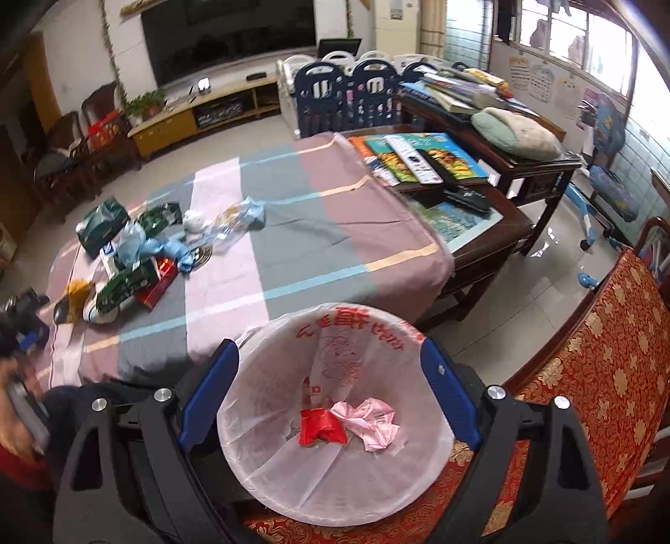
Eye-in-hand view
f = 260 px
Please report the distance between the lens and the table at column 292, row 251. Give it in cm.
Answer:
Around 41.4 cm.
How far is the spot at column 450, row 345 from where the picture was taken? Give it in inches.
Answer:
Approximately 29.7 in.
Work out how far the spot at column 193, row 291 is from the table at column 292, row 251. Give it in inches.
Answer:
It comes to 7.1 in.
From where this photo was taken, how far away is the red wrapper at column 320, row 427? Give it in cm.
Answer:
Roughly 38.4 cm from the viewpoint.
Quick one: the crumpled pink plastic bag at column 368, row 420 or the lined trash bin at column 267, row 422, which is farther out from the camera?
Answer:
Probably the crumpled pink plastic bag.
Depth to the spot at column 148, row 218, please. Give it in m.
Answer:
Roughly 0.375 m.
